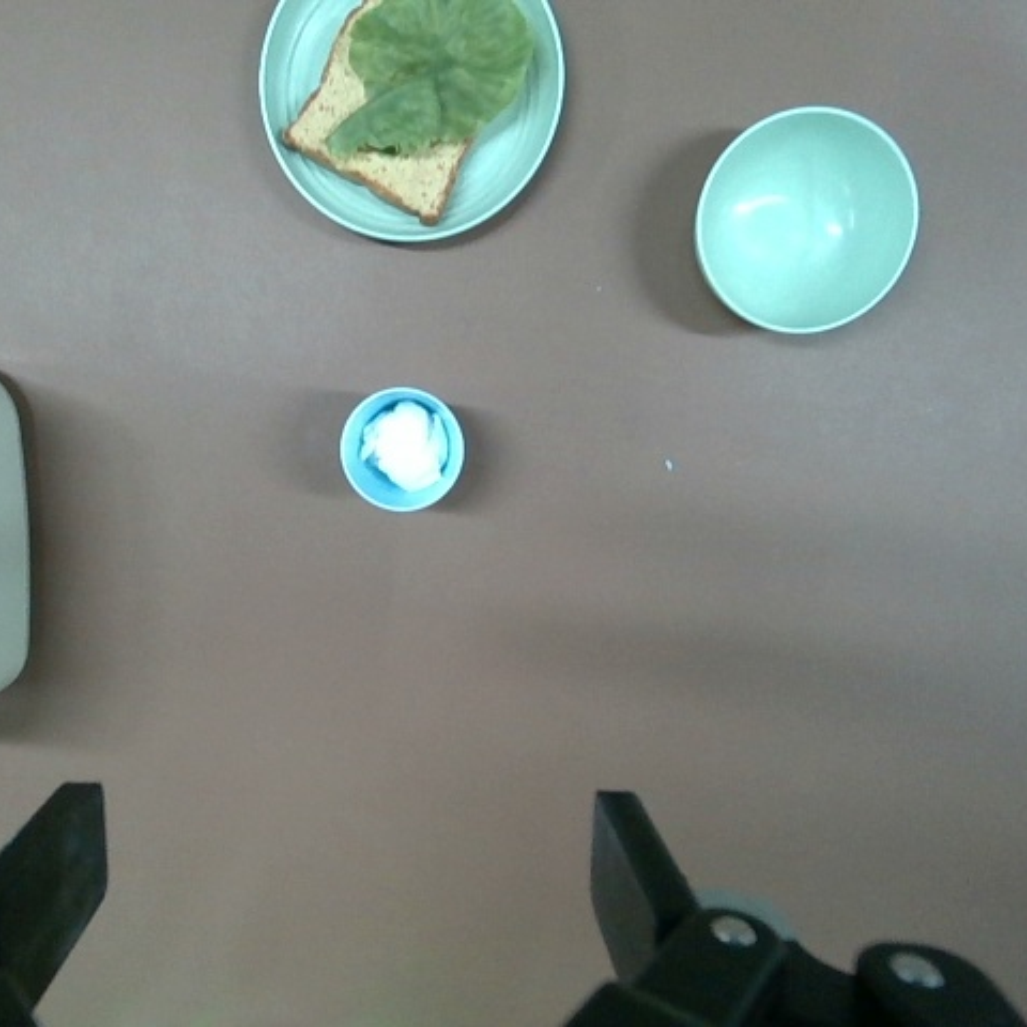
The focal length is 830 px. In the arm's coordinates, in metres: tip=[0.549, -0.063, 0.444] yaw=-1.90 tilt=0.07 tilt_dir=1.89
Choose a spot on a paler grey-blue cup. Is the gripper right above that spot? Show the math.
Paler grey-blue cup: at (401, 448)
Going straight down, the gripper lands at: (421, 529)
Gap right in the image ≈ -0.011 m
Gap up in the image ≈ 0.061 m
Image right, in the arm's axes = (cos(yaw), sin(yaw)) = (cos(-1.90), sin(-1.90)) = (-0.323, -0.946)
Image up, in the arm's axes = (-sin(yaw), cos(yaw)) = (0.946, -0.323)
Move = gap right × image right + gap up × image up = -0.011 × (-0.323, -0.946) + 0.061 × (0.946, -0.323) = (0.061, -0.009) m
Goal = tip + move = (0.549, -0.063) + (0.061, -0.009) = (0.610, -0.072) m
Distance to move = √(0.061² + (-0.009)²) = 0.062 m
Lined up (within 0.02 m)? 0.062 ≥ 0.02, so no
